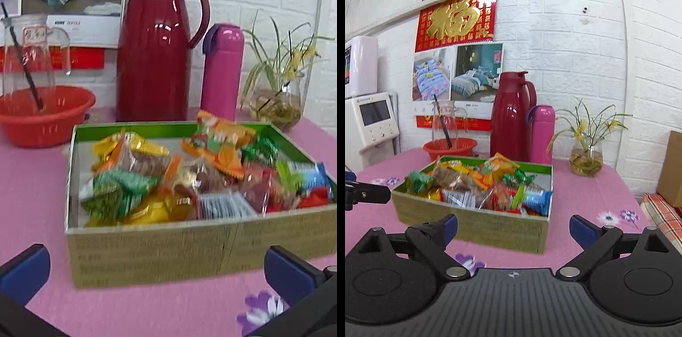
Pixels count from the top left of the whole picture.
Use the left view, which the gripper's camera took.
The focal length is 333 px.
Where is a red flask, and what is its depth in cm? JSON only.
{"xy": [157, 44], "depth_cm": 51.6}
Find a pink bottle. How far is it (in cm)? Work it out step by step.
Location: (222, 73)
Endpoints: (203, 68), (241, 73)
Apparent size = √((241 - 203)² + (73 - 68)²) = 38 px
Real size ≈ 6.2 cm
Distance from the camera = focal length · real size / apparent size = 333 · 6.2 / 38 = 54.3 cm
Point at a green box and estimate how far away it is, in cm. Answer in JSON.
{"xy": [208, 249], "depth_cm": 26.8}
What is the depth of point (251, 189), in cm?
30.2
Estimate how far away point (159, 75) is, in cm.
53.8
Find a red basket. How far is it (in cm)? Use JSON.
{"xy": [41, 120], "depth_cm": 44.7}
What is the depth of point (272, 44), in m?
0.654
